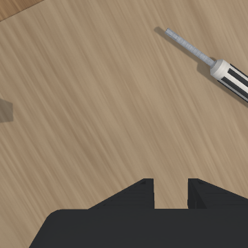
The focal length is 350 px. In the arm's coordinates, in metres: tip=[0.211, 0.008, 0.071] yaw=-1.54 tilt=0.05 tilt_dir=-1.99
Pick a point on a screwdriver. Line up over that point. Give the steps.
Screwdriver: at (240, 84)
Where the gripper would land: (153, 123)
Error right in the picture ≈ 0.064 m
Error up in the picture ≈ 0.033 m
Picture right, in the arm's axes = (cos(yaw), sin(yaw)) = (cos(-1.54), sin(-1.54)) = (0.031, -1.000)
Picture up, in the arm's axes = (-sin(yaw), cos(yaw)) = (1.000, 0.031)
Move = error right × picture right + error up × picture up = 0.064 × (0.031, -1.000) + 0.033 × (1.000, 0.031) = (0.035, -0.063) m
Target = tip + move = (0.211, 0.008) + (0.035, -0.063) = (0.246, -0.055) m
Distance to move = √(0.035² + (-0.063)²) = 0.072 m
Lined up before the move (within 0.02 m)? 0.072 ≥ 0.02, so no
